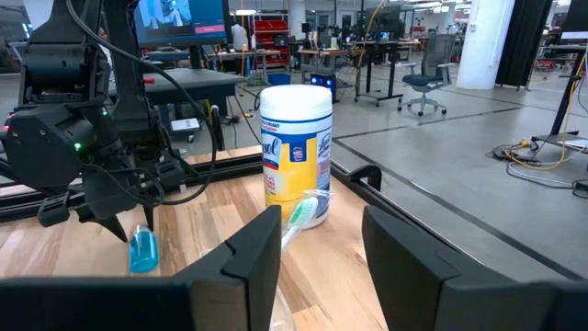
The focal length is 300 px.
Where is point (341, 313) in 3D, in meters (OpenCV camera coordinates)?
(0.054, 0.166, 0.334)

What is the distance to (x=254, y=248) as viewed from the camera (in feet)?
0.235

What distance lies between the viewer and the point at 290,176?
0.438 m

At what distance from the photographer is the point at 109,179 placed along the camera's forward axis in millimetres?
347

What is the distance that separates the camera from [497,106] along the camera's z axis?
4.818 metres

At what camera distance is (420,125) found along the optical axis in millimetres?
3961

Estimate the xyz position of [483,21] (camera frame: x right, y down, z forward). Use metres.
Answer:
(3.308, -2.517, 5.145)

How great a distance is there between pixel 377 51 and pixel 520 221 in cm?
368.8

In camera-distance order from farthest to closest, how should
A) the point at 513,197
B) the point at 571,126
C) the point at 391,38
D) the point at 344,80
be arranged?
the point at 344,80 → the point at 391,38 → the point at 571,126 → the point at 513,197

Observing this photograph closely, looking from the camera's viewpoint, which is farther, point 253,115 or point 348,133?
point 253,115

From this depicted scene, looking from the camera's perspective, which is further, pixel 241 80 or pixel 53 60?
pixel 241 80

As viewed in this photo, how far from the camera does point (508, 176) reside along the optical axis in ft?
8.440

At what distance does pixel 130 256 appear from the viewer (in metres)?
0.403

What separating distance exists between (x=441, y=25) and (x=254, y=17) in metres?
3.397

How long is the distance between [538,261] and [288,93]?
195.2 cm

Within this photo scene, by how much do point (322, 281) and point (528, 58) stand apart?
268.55 inches

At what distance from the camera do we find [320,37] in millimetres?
5281

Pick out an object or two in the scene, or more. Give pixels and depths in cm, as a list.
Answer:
- tube (142,248): 40.8 cm
